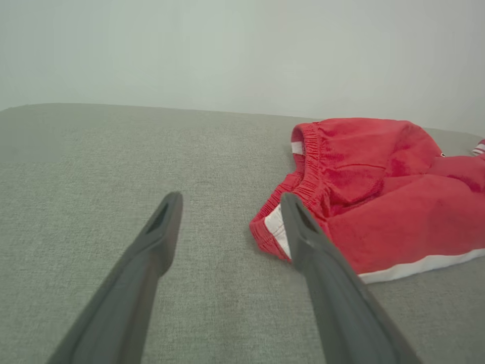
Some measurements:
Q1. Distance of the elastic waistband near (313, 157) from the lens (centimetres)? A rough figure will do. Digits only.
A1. 26

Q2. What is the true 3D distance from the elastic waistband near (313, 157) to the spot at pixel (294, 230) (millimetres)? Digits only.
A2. 186

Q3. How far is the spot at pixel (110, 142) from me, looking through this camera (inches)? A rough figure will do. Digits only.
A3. 12

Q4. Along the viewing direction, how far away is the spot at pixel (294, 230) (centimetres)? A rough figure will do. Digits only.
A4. 9

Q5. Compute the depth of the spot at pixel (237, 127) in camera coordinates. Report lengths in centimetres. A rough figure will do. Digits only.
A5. 38

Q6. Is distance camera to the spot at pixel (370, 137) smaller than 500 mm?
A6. yes

